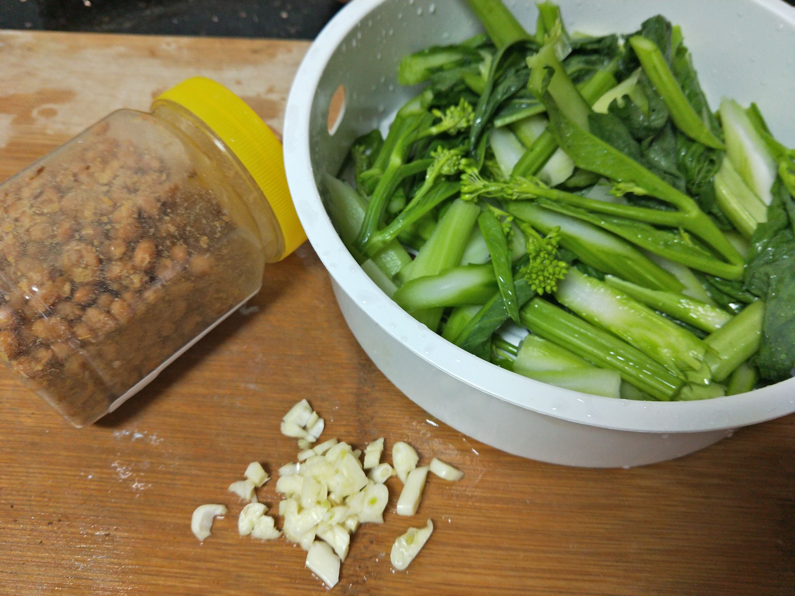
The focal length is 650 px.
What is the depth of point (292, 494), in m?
0.232
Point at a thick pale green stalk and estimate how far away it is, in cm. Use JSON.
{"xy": [654, 240], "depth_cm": 23.8}
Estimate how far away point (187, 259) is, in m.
0.228
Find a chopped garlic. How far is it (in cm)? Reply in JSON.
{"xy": [409, 545], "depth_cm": 22.3}
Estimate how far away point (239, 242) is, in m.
0.241
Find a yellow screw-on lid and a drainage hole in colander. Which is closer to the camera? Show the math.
Yellow screw-on lid: at (244, 146), depth ≈ 23.9 cm
Drainage hole in colander: at (336, 110), depth ≈ 30.9 cm
Comparison: 23.9 < 30.9
Answer: yellow screw-on lid
